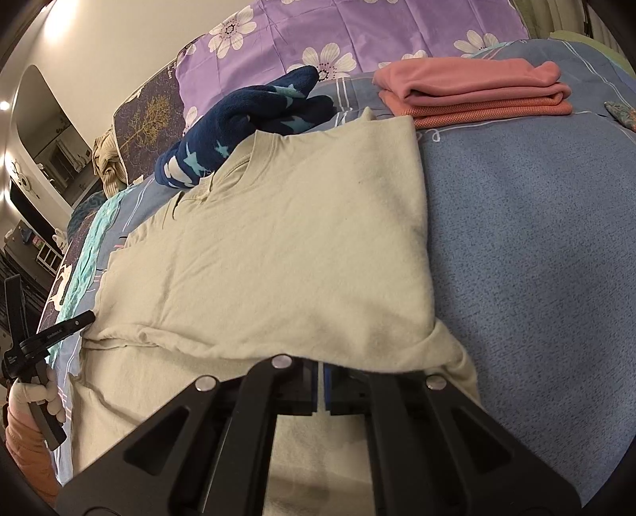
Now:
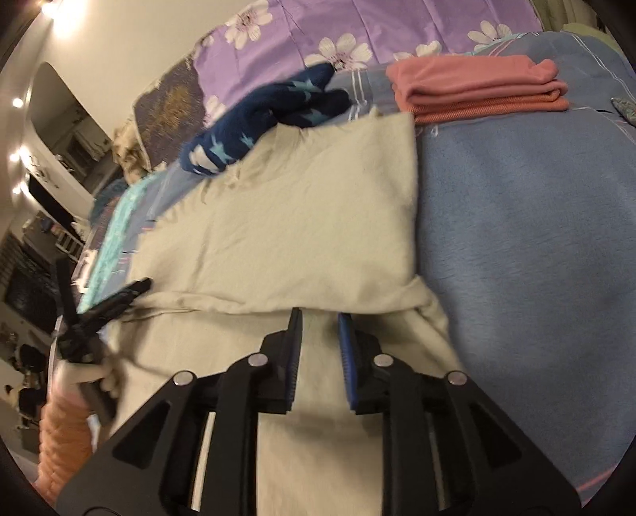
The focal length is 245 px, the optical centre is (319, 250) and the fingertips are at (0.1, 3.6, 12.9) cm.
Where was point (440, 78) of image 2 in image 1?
[437, 79]
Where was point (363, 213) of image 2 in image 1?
[361, 235]
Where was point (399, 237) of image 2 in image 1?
[412, 269]
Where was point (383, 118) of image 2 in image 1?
[378, 121]
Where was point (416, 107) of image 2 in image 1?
[415, 108]
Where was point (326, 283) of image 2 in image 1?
[319, 325]
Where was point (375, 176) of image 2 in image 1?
[373, 189]
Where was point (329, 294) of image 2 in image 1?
[323, 339]
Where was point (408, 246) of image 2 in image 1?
[425, 280]
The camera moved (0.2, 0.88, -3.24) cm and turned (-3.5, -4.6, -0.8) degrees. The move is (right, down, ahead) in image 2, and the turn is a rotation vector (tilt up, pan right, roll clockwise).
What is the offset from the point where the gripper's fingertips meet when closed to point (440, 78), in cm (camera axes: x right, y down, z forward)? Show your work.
In image 1: (437, 79)
Lens distortion: significant, but it mostly cancels in the depth
Corrected for the turn = (437, 79) rotated by (3.5, 4.6, 0.8) degrees = (471, 49)
Shift in x = 471 − 440 = 31 px
Pixels from centre = 471 − 319 = 152 px
Depth = (focal length × move right − pixels from centre × move ahead) ÷ shift = (245 × 0.2 − 152 × (-3.24)) ÷ 31 = (49 − (-492.48)) ÷ 31 = 541.48 ÷ 31 = 17.5 cm
Right of the camera ≈ 12.0 cm
Down from the camera ≈ -17.2 cm
Offset = (right, down, depth) − fingertips = (12.0, -17.2, 17.5) − (0.1, 3.6, 12.9) = (11.9, -20.8, 4.6) cm
Between the fingers? no
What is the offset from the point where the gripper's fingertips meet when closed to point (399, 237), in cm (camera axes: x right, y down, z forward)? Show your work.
In image 1: (412, 269)
Lens distortion: small
Corrected for the turn = (412, 269) rotated by (3.5, 4.6, 0.8) degrees = (435, 256)
Shift in x = 435 − 399 = 36 px
Pixels from centre = 435 − 319 = 116 px
Depth = (focal length × move right − pixels from centre × move ahead) ÷ shift = (245 × 0.2 − 116 × (-3.24)) ÷ 36 = (49 − (-375.84)) ÷ 36 = 424.84 ÷ 36 = 11.8 cm
Right of the camera ≈ 4.0 cm
Down from the camera ≈ -0.7 cm
Offset = (right, down, depth) − fingertips = (4.0, -0.7, 11.8) − (0.1, 3.6, 12.9) = (3.9, -4.3, -1.1) cm
Between the fingers? no
